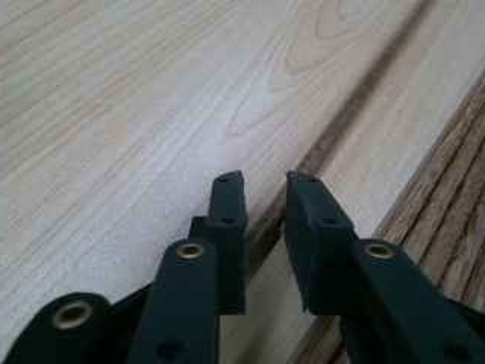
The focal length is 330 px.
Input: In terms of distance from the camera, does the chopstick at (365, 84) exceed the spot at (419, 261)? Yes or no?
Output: Yes
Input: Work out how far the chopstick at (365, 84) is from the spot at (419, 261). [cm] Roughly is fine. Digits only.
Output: 8
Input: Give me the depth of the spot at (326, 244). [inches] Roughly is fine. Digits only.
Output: 3
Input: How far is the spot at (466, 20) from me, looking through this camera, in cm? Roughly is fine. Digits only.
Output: 18
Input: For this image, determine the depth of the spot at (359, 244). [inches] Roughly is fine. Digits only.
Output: 3
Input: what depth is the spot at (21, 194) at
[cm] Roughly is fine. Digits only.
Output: 11
